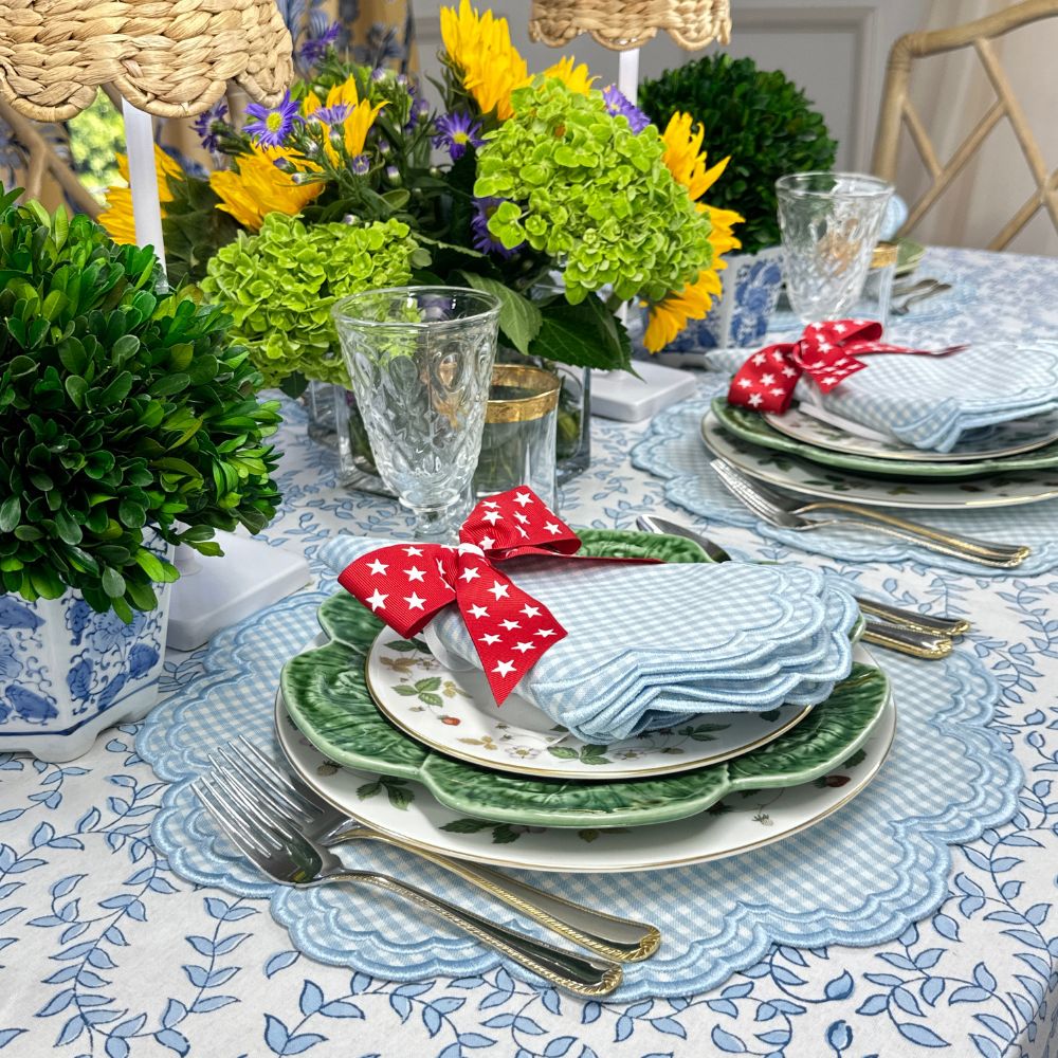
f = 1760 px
Question: I'd like the real length of the silver fork at pixel (492, 882), please.
Answer: 20.6 centimeters

Question: I'd like the real length of the blue gingham napkin at pixel (668, 638), please.
Answer: 24.4 centimeters

Question: I'd like the real length of the white dinner plate with floral rim at pixel (584, 844), please.
Answer: 23.8 centimeters

Question: I'd like the real length of the blue scalloped placemat at pixel (690, 903), please.
Answer: 36.9 centimeters

Question: Estimate how far from the lens the blue gingham napkin at pixel (668, 638) is.
Answer: 80.3 centimeters

